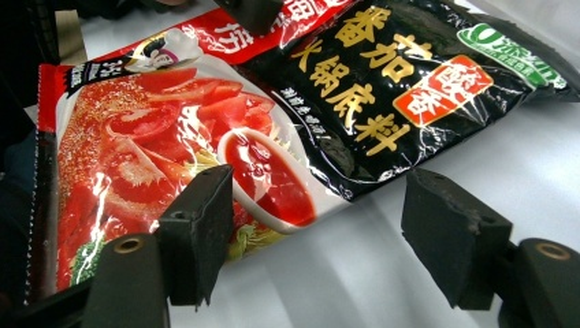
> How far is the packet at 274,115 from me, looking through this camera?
125 mm
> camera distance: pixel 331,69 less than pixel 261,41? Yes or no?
Yes
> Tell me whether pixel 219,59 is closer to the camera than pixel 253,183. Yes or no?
No
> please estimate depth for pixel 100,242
96 mm
